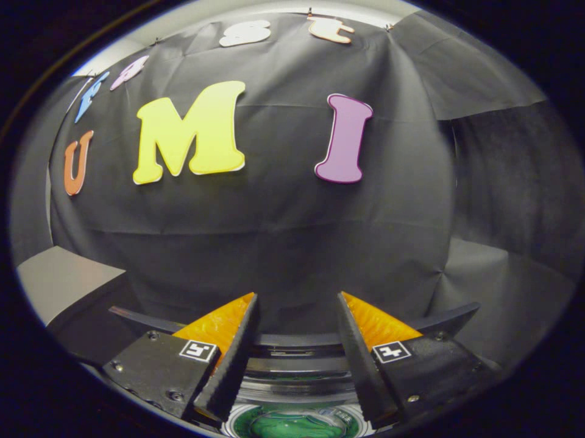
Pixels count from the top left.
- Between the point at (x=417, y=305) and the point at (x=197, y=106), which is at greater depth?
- the point at (x=417, y=305)
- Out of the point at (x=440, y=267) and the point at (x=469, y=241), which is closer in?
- the point at (x=469, y=241)
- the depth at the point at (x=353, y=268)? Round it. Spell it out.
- sixty-one centimetres
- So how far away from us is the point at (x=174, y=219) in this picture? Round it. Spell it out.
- forty-nine centimetres
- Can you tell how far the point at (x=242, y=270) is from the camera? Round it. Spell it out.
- fifty-seven centimetres
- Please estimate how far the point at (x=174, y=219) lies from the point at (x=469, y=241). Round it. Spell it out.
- eighty-four centimetres
